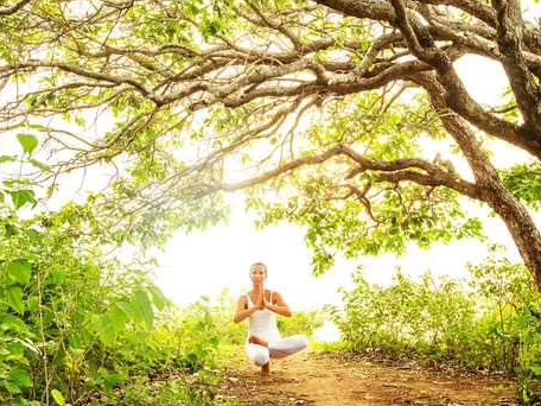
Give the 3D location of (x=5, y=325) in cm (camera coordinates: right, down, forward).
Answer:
(-134, 62, 257)

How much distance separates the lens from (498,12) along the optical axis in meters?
4.50

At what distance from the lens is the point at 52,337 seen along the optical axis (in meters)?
3.37

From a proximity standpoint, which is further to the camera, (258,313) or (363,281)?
(363,281)

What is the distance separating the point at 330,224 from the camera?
338 inches

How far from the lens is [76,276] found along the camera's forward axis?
12.8ft

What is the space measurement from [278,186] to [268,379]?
3.14 metres

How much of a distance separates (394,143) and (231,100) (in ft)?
15.2

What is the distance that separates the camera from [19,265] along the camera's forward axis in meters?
2.39

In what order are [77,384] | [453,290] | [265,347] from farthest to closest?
[453,290], [265,347], [77,384]

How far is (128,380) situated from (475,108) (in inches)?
189

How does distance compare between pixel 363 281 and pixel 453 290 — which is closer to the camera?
pixel 453 290

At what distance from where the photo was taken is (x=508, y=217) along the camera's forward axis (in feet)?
20.9

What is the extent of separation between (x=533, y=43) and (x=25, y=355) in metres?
7.03

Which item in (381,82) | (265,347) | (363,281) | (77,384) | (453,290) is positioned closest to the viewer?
(77,384)

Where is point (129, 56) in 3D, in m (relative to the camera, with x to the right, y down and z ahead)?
(-1.93, -2.03, 6.83)

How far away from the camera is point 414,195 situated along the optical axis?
358 inches

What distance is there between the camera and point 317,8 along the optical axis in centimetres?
628

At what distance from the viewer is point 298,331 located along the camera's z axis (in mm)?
12856

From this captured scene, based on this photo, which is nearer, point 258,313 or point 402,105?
point 258,313

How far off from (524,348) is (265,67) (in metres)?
3.73

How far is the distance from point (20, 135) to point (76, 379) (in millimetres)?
1773

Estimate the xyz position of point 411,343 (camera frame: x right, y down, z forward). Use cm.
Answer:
(264, 263, 898)
